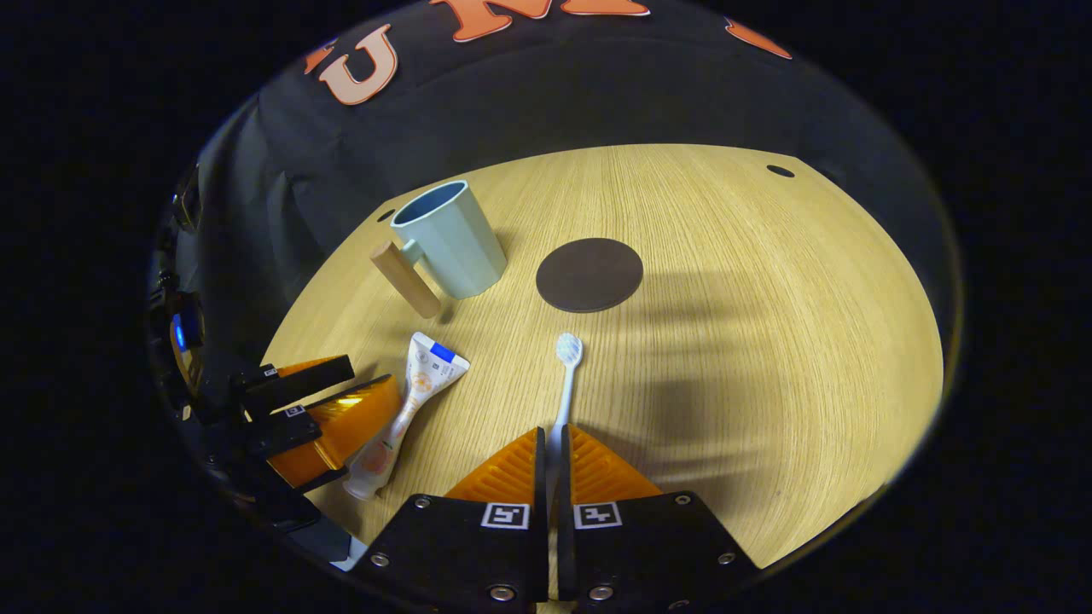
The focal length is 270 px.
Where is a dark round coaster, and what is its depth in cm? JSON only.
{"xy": [589, 275], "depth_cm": 20.5}
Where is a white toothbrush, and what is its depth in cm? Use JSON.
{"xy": [570, 346], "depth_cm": 16.7}
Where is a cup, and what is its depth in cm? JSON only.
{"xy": [441, 224], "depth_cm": 17.2}
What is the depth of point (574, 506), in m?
0.07
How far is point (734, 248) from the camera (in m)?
0.19
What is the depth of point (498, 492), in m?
0.08
